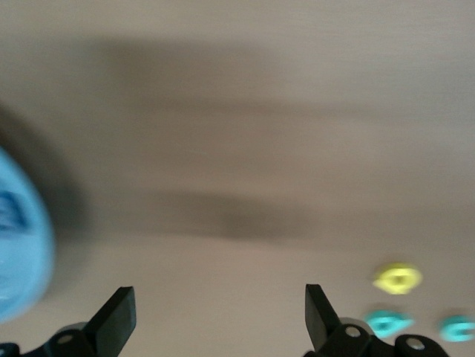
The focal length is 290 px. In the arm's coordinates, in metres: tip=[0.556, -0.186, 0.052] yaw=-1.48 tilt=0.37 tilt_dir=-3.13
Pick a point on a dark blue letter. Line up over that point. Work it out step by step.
Dark blue letter: at (11, 212)
Where the gripper would land: (228, 229)
Error right in the picture ≈ -0.154 m
Error up in the picture ≈ 0.021 m
Picture right, in the arm's axes = (cos(yaw), sin(yaw)) = (cos(-1.48), sin(-1.48)) = (0.091, -0.996)
Picture up, in the arm's axes = (-sin(yaw), cos(yaw)) = (0.996, 0.091)
Move = error right × picture right + error up × picture up = -0.154 × (0.091, -0.996) + 0.021 × (0.996, 0.091) = (0.007, 0.155) m
Target = tip + move = (0.556, -0.186) + (0.007, 0.155) = (0.563, -0.031) m
Distance to move = √(0.007² + 0.155²) = 0.155 m
Lined up before the move (within 0.02 m)? 0.155 ≥ 0.02, so no
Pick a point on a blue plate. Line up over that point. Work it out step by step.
Blue plate: at (18, 253)
Where the gripper would land: (228, 229)
Error right in the picture ≈ -0.163 m
Error up in the picture ≈ -0.016 m
Picture right, in the arm's axes = (cos(yaw), sin(yaw)) = (cos(-1.48), sin(-1.48)) = (0.091, -0.996)
Picture up, in the arm's axes = (-sin(yaw), cos(yaw)) = (0.996, 0.091)
Move = error right × picture right + error up × picture up = -0.163 × (0.091, -0.996) + (-0.016) × (0.996, 0.091) = (-0.031, 0.161) m
Target = tip + move = (0.556, -0.186) + (-0.031, 0.161) = (0.525, -0.025) m
Distance to move = √((-0.031)² + 0.161²) = 0.164 m
Lined up before the move (within 0.02 m)? 0.164 ≥ 0.02, so no
